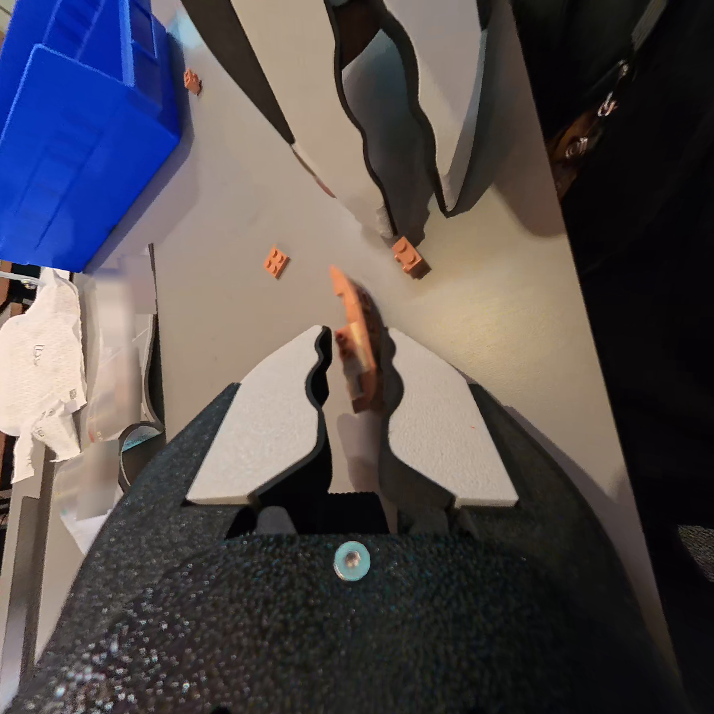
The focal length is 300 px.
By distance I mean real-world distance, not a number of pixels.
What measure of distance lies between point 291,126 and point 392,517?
0.547 ft

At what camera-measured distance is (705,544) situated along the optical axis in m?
0.20

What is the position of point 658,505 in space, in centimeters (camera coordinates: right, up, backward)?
(17.2, -8.5, -17.2)

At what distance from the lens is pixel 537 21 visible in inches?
5.34

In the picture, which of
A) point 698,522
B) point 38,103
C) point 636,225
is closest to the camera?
point 636,225

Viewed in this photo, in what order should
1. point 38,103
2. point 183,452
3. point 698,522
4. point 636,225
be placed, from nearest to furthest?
point 183,452, point 636,225, point 698,522, point 38,103

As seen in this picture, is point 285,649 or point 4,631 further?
point 4,631

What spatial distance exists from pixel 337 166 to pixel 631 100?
103mm

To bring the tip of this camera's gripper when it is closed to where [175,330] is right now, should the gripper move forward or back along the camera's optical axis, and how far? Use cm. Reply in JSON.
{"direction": "forward", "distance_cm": 12.1}

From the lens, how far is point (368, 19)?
4.96 inches

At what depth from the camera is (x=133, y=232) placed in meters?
0.34

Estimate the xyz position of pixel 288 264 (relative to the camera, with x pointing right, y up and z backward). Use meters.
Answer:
(-0.045, 0.060, -0.196)

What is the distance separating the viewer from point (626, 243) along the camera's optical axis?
0.386 feet

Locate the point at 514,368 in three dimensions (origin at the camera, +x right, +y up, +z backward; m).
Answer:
(0.063, -0.005, -0.119)

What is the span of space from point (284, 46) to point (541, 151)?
0.10m

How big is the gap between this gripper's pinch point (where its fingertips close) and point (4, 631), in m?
0.67

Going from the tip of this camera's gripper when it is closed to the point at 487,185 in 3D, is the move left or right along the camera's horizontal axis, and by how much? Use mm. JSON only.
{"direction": "right", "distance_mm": 59}

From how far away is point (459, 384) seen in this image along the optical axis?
9.3cm

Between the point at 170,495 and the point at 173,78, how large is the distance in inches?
18.05

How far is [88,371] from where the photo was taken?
0.36m

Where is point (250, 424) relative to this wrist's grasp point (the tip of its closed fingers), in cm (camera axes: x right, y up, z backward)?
(-2.7, -2.9, 6.4)

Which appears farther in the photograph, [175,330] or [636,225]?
[175,330]

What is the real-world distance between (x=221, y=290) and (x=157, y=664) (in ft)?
0.75

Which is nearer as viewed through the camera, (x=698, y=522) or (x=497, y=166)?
(x=497, y=166)

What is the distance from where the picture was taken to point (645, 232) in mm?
111

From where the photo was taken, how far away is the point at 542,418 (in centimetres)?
11.2

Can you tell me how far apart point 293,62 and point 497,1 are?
116mm
